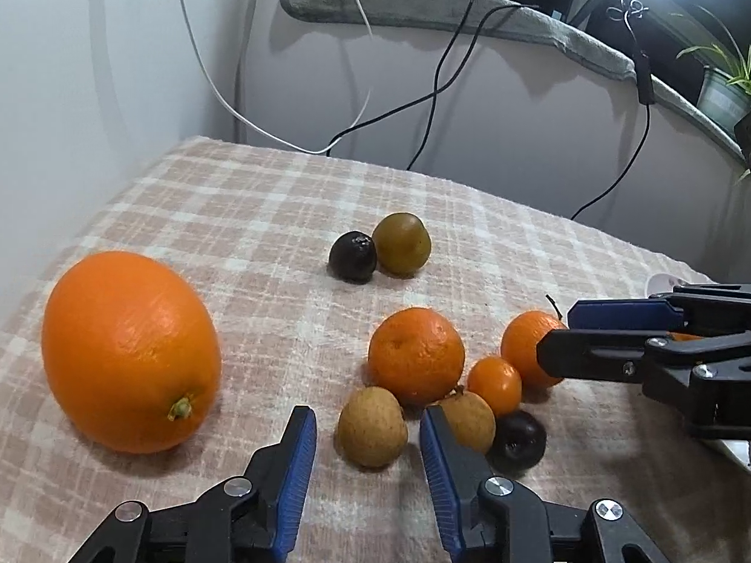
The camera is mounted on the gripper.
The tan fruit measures 1.0 inches across.
